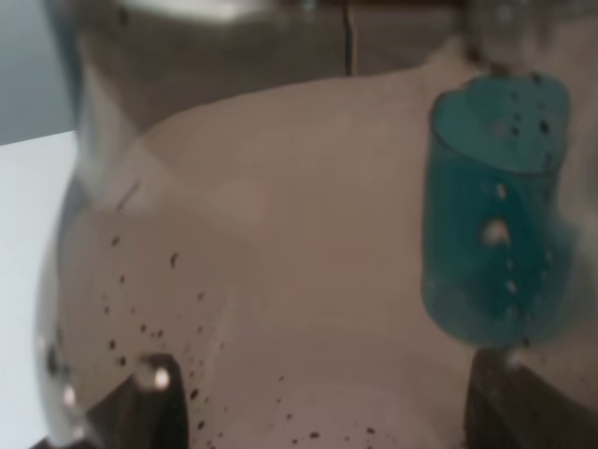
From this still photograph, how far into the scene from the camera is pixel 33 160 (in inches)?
14.42

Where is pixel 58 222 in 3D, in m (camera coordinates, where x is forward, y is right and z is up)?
(0.320, -0.134, 0.000)

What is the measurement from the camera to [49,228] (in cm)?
31.5

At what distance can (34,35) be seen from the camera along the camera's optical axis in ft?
1.541

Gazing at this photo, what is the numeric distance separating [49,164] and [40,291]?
11.0cm

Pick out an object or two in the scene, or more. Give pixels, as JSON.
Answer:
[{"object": "cup", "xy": [495, 215]}]

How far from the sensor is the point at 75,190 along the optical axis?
33.8 cm

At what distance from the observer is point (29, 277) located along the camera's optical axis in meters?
0.287

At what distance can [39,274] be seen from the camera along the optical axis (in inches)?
11.36

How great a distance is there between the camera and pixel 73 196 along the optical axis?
1.094 feet

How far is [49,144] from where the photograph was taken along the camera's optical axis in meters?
0.380

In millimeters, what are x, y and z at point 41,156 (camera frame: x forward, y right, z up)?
(370, -165, 42)
